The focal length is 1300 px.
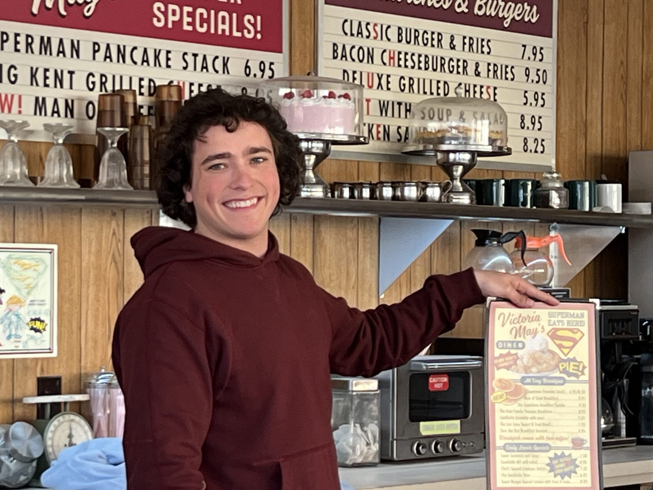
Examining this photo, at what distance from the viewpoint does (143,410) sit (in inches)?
77.1

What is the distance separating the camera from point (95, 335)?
3.72m

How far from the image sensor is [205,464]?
2.07m

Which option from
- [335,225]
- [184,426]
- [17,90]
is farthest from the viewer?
[335,225]

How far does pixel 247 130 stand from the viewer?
2.22 metres

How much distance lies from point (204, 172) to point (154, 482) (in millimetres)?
547

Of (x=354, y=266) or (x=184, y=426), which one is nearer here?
(x=184, y=426)

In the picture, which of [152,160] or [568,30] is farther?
[568,30]

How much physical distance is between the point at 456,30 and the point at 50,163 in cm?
179

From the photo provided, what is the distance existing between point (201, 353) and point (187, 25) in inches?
82.7

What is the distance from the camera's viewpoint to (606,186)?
4.79m

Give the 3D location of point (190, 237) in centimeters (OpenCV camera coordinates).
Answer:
(-23, -1, 215)

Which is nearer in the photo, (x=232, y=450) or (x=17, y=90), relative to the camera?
(x=232, y=450)

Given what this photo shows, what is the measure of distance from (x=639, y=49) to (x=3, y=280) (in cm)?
289

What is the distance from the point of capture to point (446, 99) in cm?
440

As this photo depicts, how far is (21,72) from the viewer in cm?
358

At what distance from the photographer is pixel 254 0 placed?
4085mm

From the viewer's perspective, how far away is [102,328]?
3.74 metres

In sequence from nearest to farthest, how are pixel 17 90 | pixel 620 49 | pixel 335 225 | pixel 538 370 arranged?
pixel 538 370, pixel 17 90, pixel 335 225, pixel 620 49

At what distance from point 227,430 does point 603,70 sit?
136 inches

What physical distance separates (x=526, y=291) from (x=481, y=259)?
163 centimetres

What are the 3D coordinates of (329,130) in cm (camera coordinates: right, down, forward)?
(1, -34, 393)

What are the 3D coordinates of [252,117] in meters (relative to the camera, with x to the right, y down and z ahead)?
(-0.13, -0.22, 2.24)
